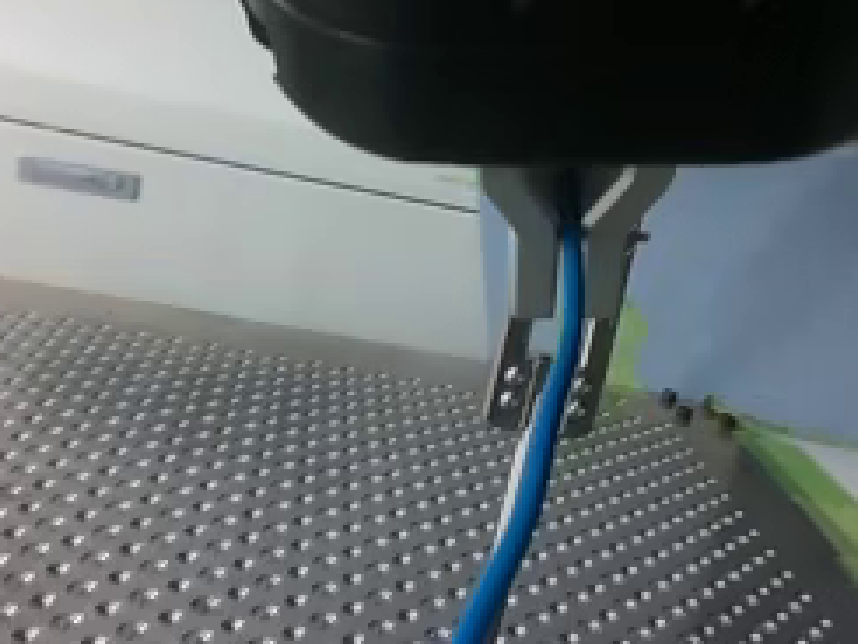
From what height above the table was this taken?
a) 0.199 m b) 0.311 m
a
